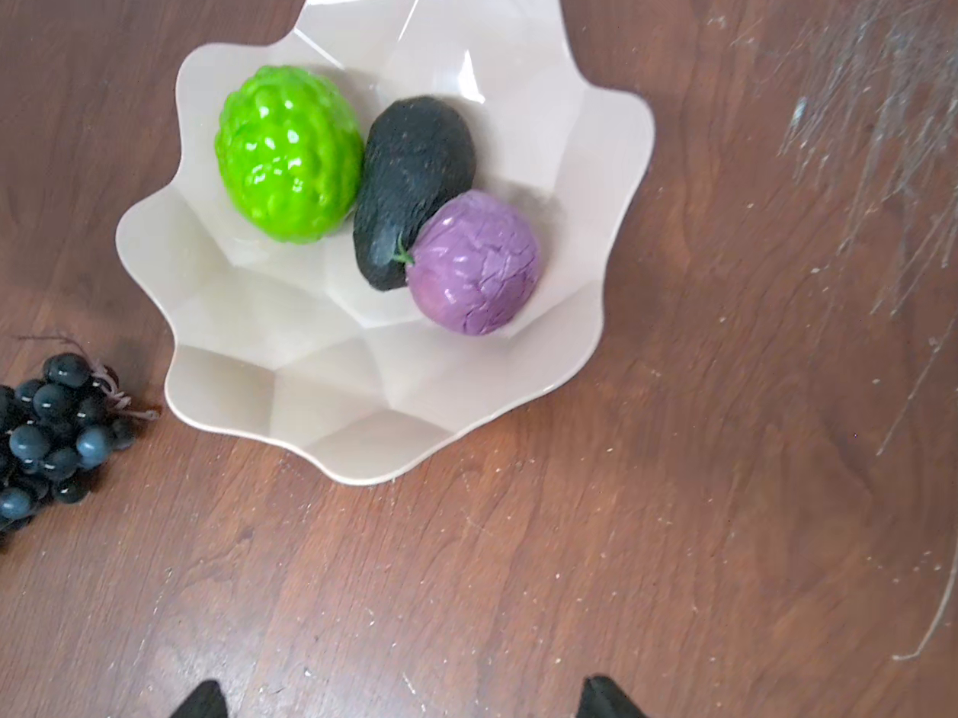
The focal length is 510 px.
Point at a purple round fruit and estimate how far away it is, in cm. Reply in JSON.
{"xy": [474, 261], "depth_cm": 21.9}
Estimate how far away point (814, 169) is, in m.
0.259
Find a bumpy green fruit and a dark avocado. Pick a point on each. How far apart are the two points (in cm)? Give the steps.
Bumpy green fruit: at (289, 152), depth ≈ 23.8 cm
Dark avocado: at (414, 183), depth ≈ 24.4 cm
Difference across the image ≈ 5.9 cm
Depth difference = 24.4 - 23.8 = 0.6 cm
Straight-line distance = sqrt(difference across the image^2 + depth difference^2) = sqrt(5.9^2 + 0.6^2) = 5.9 cm
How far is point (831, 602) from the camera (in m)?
0.225
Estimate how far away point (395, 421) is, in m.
0.247
